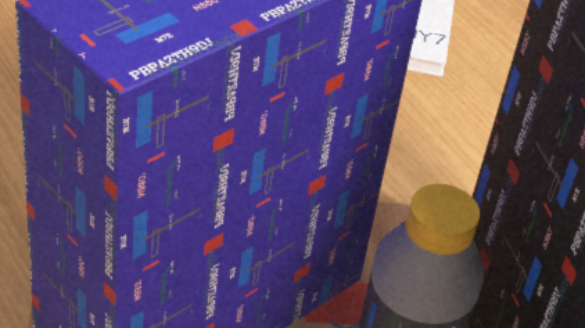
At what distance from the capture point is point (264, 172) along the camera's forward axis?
499 mm

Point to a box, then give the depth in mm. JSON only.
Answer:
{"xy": [208, 143], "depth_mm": 458}

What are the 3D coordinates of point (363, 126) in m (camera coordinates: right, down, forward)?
(0.032, -0.017, 0.536)

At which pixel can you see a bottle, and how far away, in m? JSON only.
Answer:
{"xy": [419, 303], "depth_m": 0.518}

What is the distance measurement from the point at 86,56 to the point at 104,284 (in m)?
0.107

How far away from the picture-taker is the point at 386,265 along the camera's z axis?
0.525m

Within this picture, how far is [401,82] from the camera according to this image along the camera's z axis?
53.6 centimetres

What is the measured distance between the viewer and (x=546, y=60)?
1.638 ft

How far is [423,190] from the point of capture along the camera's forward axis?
517mm

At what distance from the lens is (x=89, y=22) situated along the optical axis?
43.0cm

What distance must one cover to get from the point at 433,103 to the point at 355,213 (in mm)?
185

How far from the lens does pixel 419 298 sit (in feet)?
1.696

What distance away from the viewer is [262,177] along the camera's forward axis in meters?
0.501

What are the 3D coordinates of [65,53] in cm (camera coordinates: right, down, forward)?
(-8.0, -3.9, 42.1)
